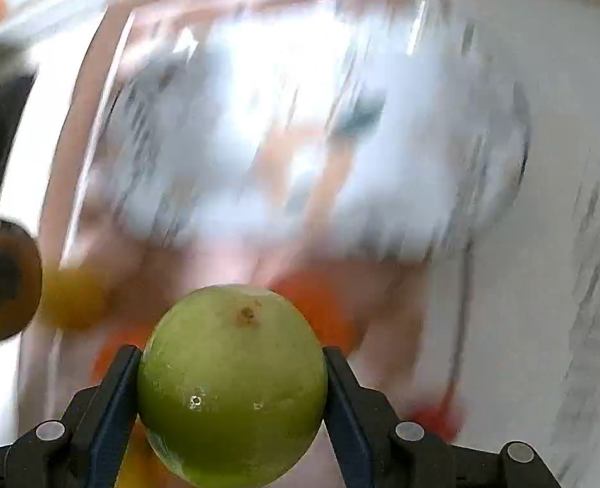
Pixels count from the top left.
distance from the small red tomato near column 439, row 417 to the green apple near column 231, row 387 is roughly 0.159m
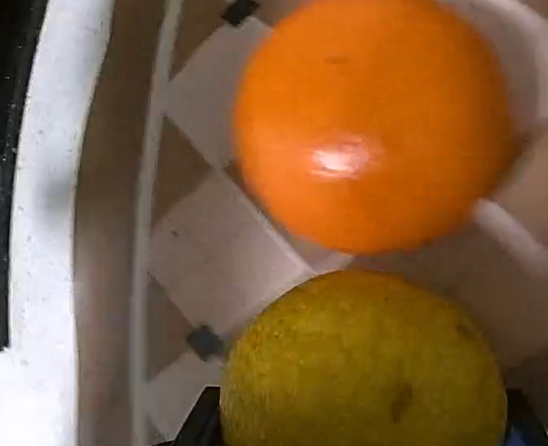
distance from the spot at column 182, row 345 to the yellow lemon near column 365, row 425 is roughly 0.112m
